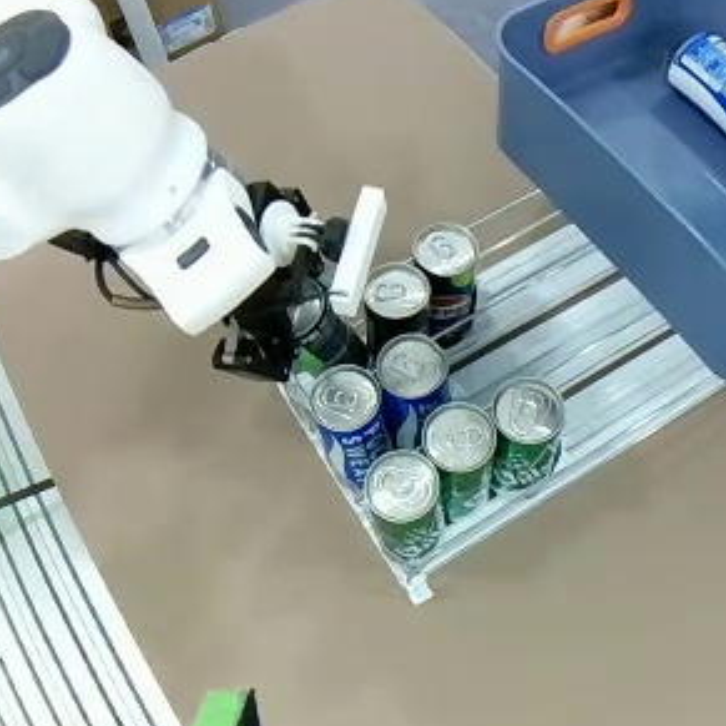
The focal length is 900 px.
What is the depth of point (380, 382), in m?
0.64
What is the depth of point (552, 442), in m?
0.63
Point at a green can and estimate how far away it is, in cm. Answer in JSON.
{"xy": [527, 407], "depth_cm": 62.9}
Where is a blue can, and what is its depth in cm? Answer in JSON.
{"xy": [412, 367], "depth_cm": 63.6}
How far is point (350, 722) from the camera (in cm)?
68.7
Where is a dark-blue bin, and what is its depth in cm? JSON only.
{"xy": [572, 121], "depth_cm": 51.5}
